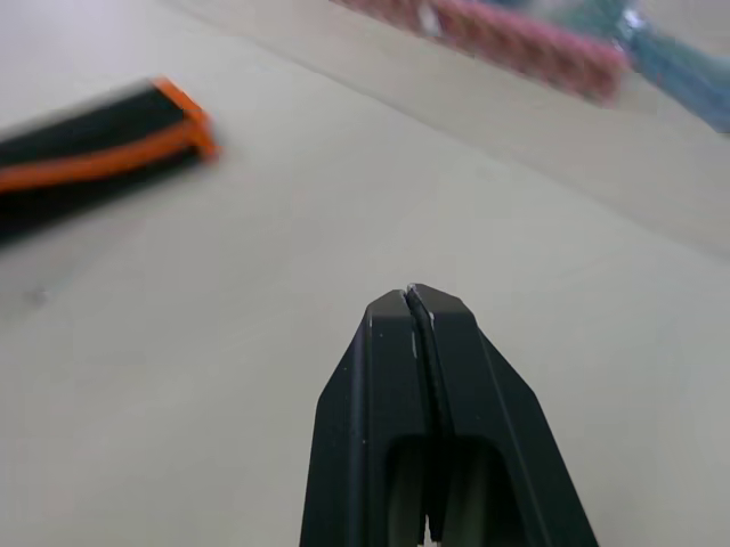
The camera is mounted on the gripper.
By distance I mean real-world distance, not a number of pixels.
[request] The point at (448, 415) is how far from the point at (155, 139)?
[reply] Approximately 0.229 m
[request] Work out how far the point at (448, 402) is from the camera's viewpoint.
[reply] Approximately 0.060 m
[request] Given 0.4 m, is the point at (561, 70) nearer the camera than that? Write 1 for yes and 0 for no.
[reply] 1
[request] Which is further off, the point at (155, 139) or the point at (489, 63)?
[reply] The point at (489, 63)
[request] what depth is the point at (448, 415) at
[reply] Approximately 0.059 m
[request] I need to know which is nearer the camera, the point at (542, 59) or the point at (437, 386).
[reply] The point at (437, 386)
